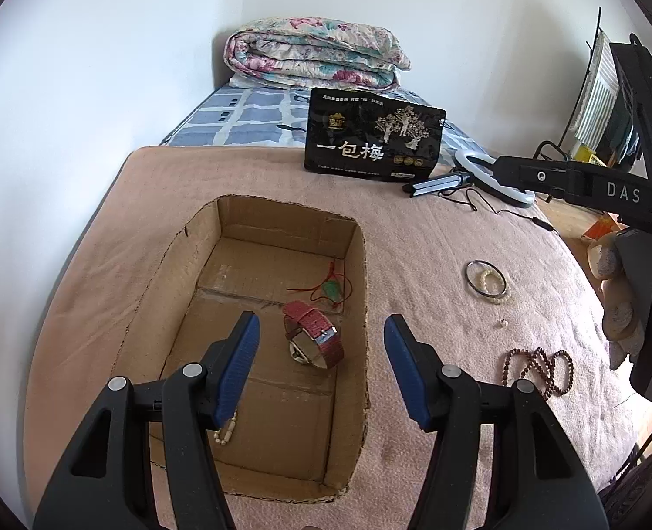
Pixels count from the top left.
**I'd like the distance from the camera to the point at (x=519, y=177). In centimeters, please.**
The distance from the camera to the point at (x=519, y=177) is 12.1 cm.

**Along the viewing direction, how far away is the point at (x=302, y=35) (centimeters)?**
The image puts the point at (x=302, y=35) at a depth of 70.5 cm.

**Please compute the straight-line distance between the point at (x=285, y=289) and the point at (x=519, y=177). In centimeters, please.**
The point at (x=519, y=177) lies at a distance from the point at (x=285, y=289) of about 23.3 cm.

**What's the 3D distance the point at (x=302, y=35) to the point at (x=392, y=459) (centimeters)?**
A string stretched from the point at (x=302, y=35) to the point at (x=392, y=459) would measure 113.4 cm.

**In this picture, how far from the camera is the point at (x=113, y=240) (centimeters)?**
In camera coordinates, the point at (x=113, y=240) has a depth of 27.9 cm.

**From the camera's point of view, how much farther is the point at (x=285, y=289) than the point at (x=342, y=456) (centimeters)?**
Seen from the camera, the point at (x=285, y=289) lies further off than the point at (x=342, y=456) by about 12.4 cm.

